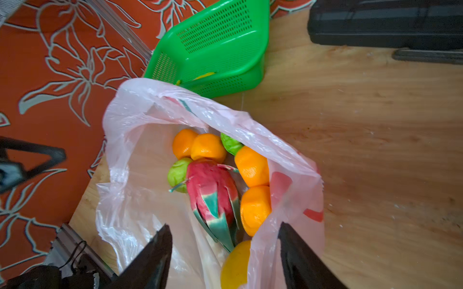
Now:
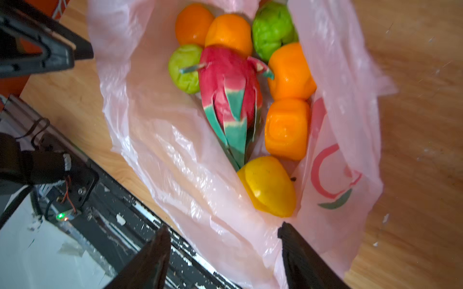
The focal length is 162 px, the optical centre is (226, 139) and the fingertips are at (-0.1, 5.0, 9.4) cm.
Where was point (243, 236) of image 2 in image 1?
out of view
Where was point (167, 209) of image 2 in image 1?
out of view
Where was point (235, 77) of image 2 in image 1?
[208, 184]
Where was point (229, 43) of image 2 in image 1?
[205, 154]
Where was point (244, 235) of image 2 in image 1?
out of view
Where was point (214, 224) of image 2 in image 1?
out of view
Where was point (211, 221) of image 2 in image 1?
out of view
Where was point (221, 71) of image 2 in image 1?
[198, 182]
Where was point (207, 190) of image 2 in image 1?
out of view
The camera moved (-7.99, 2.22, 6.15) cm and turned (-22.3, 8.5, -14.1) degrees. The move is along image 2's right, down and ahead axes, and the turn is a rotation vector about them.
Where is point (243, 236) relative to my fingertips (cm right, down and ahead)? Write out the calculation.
Same point in image 1: out of view, so can't triangulate
Depth ≈ 17.8 cm
Right of the camera ≈ 1.9 cm
Down from the camera ≈ 9.9 cm
Offset = (right, down, depth) − fingertips = (1.9, 9.9, 17.8) − (-0.1, 5.0, 9.4) = (2.0, 4.9, 8.4) cm
Between the fingers? no
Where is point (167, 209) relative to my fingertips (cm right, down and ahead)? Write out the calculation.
Same point in image 1: out of view, so can't triangulate
Depth ≈ 17.8 cm
Right of the camera ≈ -6.4 cm
Down from the camera ≈ 7.1 cm
Offset = (right, down, depth) − fingertips = (-6.4, 7.1, 17.8) − (-0.1, 5.0, 9.4) = (-6.3, 2.1, 8.4) cm
Between the fingers? no
